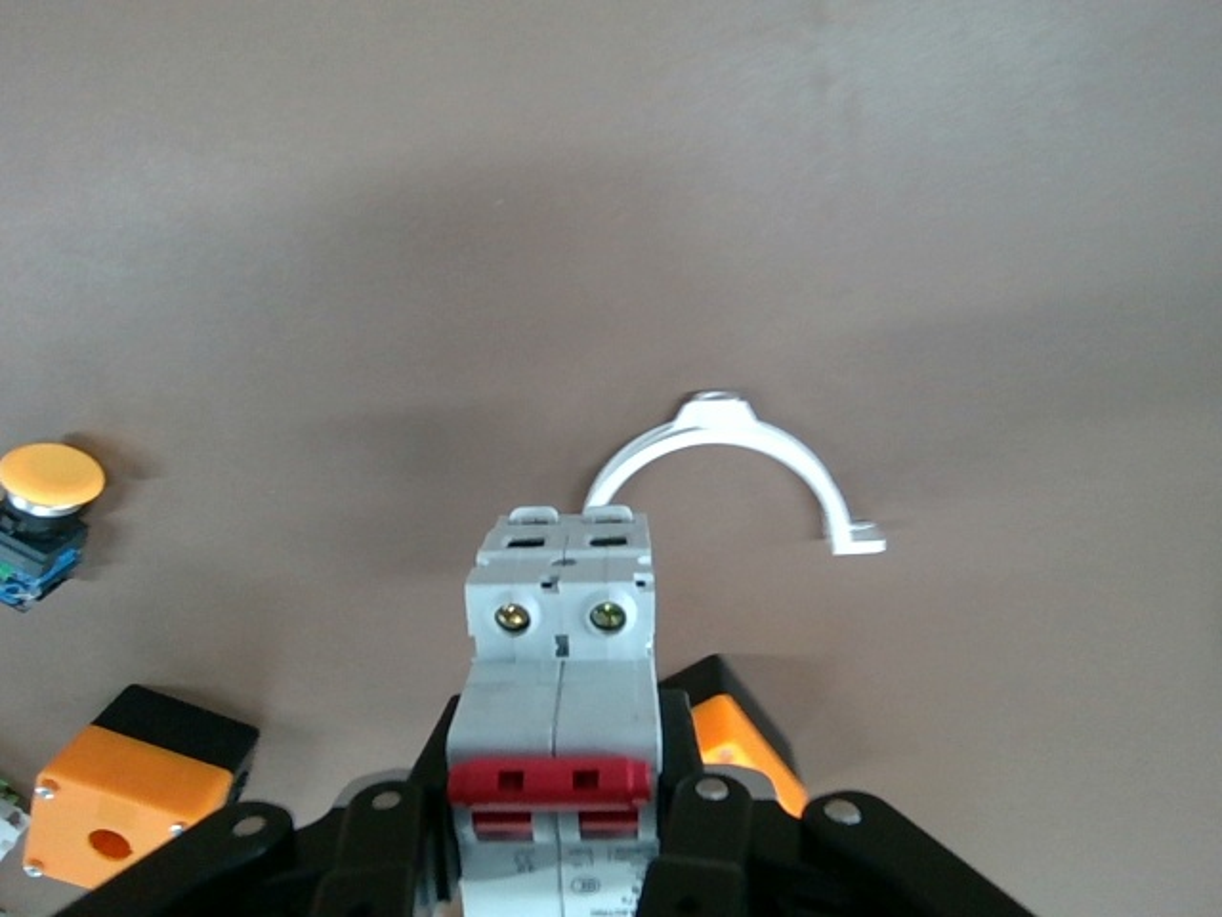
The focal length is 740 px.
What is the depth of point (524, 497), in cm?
34.9
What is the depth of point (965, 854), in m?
0.429
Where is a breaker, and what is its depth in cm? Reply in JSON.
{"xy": [554, 746], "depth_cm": 12.1}
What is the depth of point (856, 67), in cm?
27.5
